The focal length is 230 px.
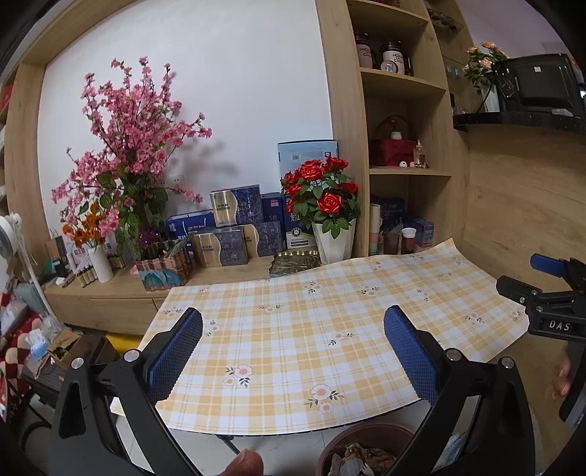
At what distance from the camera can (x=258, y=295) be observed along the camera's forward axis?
70.6 cm

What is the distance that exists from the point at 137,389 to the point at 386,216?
3.857ft

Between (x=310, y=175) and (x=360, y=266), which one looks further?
(x=360, y=266)

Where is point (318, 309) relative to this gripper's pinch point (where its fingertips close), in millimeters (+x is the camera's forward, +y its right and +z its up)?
(480, 76, -153)

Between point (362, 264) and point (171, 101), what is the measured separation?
3.907ft

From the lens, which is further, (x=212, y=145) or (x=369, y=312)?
(x=212, y=145)

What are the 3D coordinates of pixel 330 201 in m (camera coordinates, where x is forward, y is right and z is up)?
(0.711, 0.126, 0.134)

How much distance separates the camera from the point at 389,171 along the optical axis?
0.72 m

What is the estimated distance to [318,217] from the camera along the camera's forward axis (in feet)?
2.49

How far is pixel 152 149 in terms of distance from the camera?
71.6cm

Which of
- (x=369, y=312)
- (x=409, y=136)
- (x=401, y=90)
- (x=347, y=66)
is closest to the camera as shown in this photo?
(x=369, y=312)

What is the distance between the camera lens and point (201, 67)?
81.8 centimetres

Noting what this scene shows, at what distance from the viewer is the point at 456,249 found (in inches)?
32.41

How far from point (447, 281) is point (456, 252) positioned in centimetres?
27.9

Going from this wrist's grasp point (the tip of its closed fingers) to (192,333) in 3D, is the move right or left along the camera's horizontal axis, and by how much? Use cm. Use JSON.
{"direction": "left", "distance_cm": 4.9}

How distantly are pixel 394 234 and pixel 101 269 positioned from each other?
1.47m

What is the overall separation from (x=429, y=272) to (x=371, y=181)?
0.57 meters

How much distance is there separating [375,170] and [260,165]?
0.56 m

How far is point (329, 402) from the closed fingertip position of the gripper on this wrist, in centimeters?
34.4

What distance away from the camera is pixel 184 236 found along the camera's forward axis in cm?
102.7

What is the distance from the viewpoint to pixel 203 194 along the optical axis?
107.0 centimetres

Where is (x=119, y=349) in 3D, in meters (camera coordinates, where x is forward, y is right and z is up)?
(0.854, -0.927, -0.574)

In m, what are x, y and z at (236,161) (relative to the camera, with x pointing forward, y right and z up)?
(1.024, -0.269, 0.398)

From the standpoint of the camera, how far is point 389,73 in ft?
1.91

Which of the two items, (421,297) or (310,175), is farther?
(310,175)

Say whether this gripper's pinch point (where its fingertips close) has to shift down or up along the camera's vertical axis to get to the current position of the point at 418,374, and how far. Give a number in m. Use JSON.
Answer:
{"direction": "down", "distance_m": 0.020}

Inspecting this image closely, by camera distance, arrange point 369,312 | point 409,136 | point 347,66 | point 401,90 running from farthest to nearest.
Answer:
point 409,136, point 401,90, point 347,66, point 369,312
